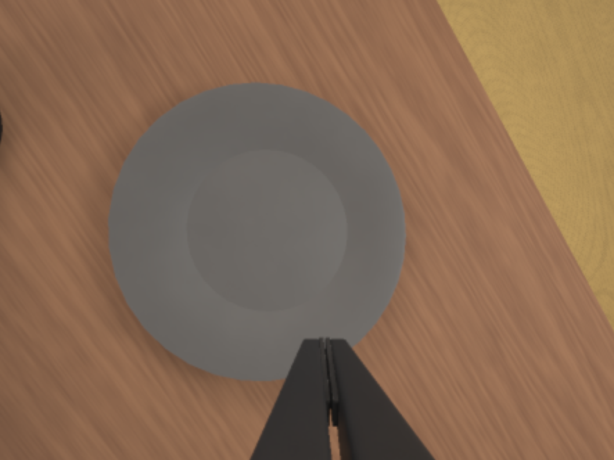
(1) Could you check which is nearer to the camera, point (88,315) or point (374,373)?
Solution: point (88,315)
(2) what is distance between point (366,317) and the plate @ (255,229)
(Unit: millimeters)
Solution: about 113mm
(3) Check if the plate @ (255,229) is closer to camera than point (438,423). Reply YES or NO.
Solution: YES
